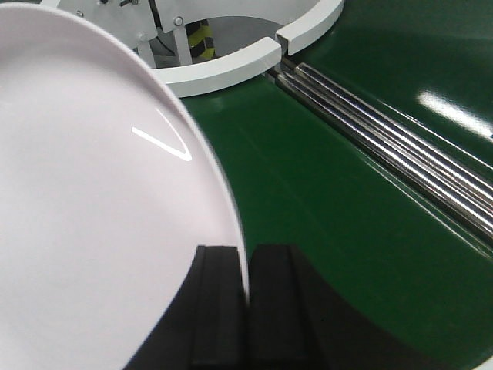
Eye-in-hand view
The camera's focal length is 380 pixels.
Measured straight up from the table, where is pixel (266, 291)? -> about 32.2 cm
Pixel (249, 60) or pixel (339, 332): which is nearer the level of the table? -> pixel (249, 60)
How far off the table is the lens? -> about 41.0 cm
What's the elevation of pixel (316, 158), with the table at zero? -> about 0.0 cm
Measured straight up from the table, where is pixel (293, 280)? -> about 32.1 cm
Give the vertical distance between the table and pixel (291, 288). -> about 32.2 cm
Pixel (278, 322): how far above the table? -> about 32.7 cm
